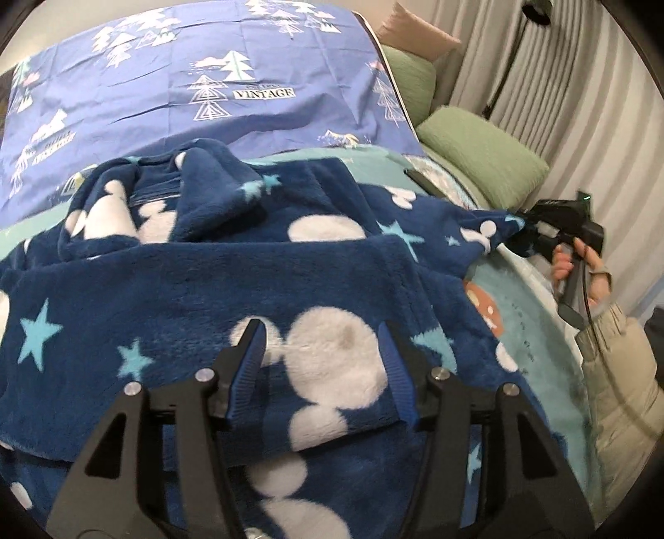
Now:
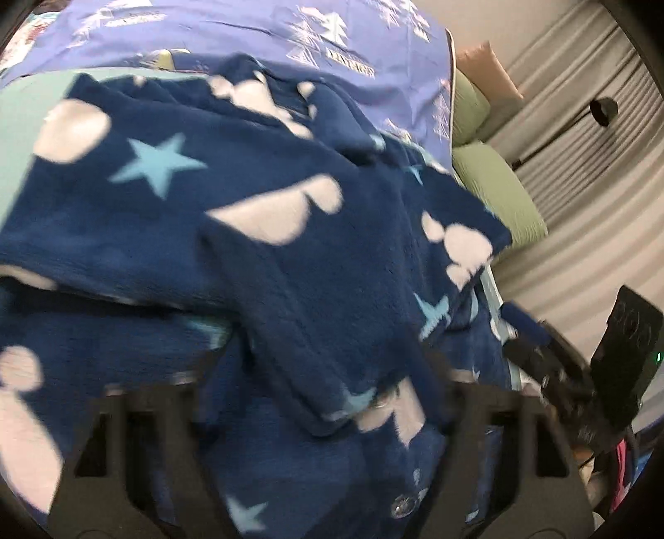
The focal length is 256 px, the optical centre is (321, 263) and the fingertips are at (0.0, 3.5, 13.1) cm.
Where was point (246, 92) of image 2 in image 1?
[95, 216]
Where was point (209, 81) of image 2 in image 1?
[67, 220]
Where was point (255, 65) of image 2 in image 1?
[120, 169]
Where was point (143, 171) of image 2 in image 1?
[30, 349]
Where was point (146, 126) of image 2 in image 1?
[26, 301]
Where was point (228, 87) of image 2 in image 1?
[82, 218]
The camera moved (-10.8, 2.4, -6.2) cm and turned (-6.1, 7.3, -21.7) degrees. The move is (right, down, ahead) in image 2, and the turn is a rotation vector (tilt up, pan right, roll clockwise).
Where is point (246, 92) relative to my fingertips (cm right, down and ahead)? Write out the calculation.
Same point in image 1: (95, 216)
Lens distortion: too large to triangulate
Estimated depth ≈ 17.4 cm
Right of the camera ≈ -6.3 cm
Down from the camera ≈ -14.5 cm
Offset = (right, down, depth) - fingertips = (-6.3, -14.5, 17.4) - (0.0, 3.5, 13.1) = (-6.3, -18.0, 4.3) cm
Between the fingers? no
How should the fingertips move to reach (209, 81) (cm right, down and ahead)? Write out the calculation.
Same point in image 1: (67, 220)
Lens distortion: too large to triangulate
Estimated depth ≈ 15.9 cm
Right of the camera ≈ -9.4 cm
Down from the camera ≈ -15.4 cm
Offset = (right, down, depth) - fingertips = (-9.4, -15.4, 15.9) - (0.0, 3.5, 13.1) = (-9.4, -18.9, 2.8) cm
Between the fingers? no
